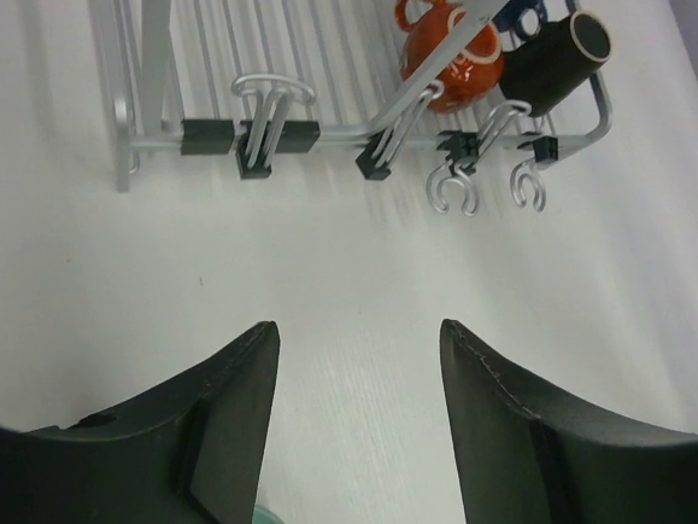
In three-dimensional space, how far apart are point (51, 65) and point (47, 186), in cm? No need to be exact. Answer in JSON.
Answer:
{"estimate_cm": 9}
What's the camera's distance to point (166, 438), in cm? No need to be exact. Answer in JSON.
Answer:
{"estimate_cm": 7}
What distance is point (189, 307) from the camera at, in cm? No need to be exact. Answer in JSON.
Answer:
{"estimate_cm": 34}
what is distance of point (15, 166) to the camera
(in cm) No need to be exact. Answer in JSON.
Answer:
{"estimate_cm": 31}
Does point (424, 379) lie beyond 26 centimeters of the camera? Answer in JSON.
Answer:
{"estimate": true}
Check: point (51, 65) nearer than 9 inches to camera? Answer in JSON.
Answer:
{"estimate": false}
